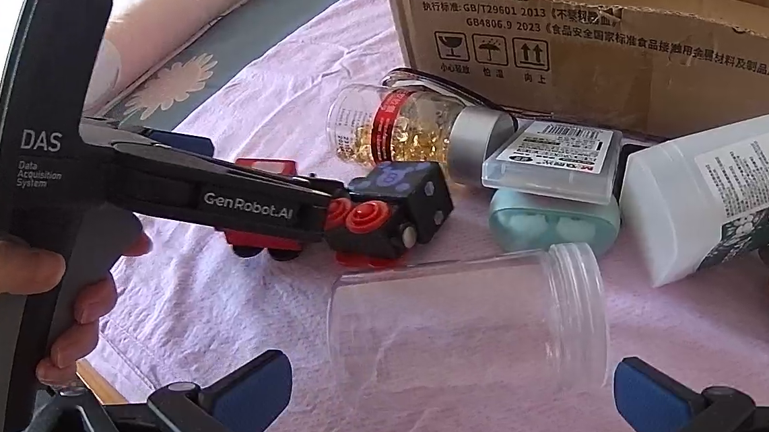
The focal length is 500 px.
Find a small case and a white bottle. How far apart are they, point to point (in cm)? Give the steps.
Small case: pixel (525, 222), depth ≈ 21.3 cm
White bottle: pixel (716, 195), depth ≈ 15.1 cm
Difference in the image plane ≈ 5.8 cm
Depth difference = 21.3 − 15.1 = 6.2 cm
Distance = √(difference in the image plane² + depth difference²) = √(5.8² + 6.2²) = 8.5 cm
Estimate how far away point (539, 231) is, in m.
0.211
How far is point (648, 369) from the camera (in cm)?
11.7
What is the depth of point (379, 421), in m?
0.181
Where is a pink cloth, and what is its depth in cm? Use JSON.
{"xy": [196, 310], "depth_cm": 22.6}
